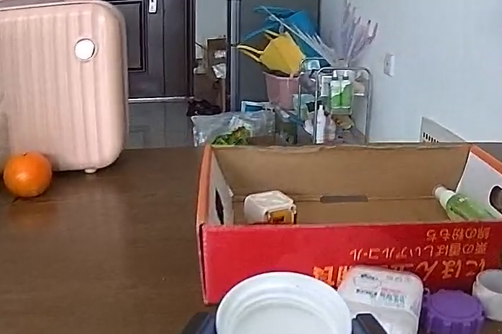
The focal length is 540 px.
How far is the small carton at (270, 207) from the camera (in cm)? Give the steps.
Real span: about 5.6 cm
Opposite edges: (243, 207), (296, 207)
Span in the image = 296 - 243 = 53 px
Depth = focal length * real span / span in the image = 540 * 5.6 / 53 = 57.1 cm
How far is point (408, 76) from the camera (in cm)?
197.3
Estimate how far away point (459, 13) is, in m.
1.533
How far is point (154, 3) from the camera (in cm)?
466.0
